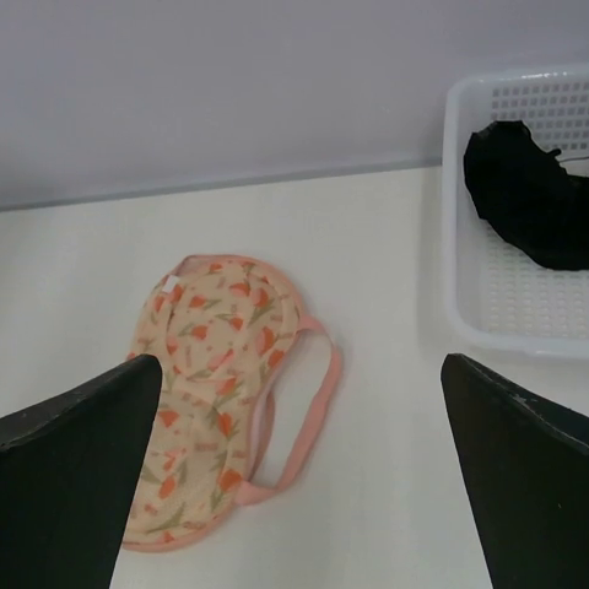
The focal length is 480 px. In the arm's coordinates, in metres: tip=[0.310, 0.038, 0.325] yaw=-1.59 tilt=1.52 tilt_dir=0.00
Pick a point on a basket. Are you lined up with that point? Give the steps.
Basket: at (453, 209)
Spot straight below the gripper: (382, 545)
Offset right in the picture ≈ 0.096 m
Offset up in the picture ≈ 0.257 m
Picture right, in the arm's axes = (cos(yaw), sin(yaw)) = (cos(-1.59), sin(-1.59)) = (-0.019, -1.000)
Picture up, in the arm's axes = (-sin(yaw), cos(yaw)) = (1.000, -0.019)
Move = offset right × picture right + offset up × picture up = 0.096 × (-0.019, -1.000) + 0.257 × (1.000, -0.019) = (0.255, -0.101) m
Goal = tip + move = (0.310, 0.038) + (0.255, -0.101) = (0.565, -0.063) m
Length of the move = √(0.255² + (-0.101)²) = 0.274 m
Lined up (within 0.02 m)? 0.274 ≥ 0.02, so no
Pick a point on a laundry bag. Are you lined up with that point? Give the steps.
Laundry bag: at (207, 393)
Spot straight below the gripper: (382, 545)
Offset right in the picture ≈ -0.166 m
Offset up in the picture ≈ 0.146 m
Picture right, in the arm's axes = (cos(yaw), sin(yaw)) = (cos(-1.59), sin(-1.59)) = (-0.019, -1.000)
Picture up, in the arm's axes = (-sin(yaw), cos(yaw)) = (1.000, -0.019)
Move = offset right × picture right + offset up × picture up = -0.166 × (-0.019, -1.000) + 0.146 × (1.000, -0.019) = (0.149, 0.163) m
Goal = tip + move = (0.310, 0.038) + (0.149, 0.163) = (0.459, 0.201) m
Length of the move = √(0.149² + 0.163²) = 0.221 m
Lined up (within 0.02 m)? 0.221 ≥ 0.02, so no
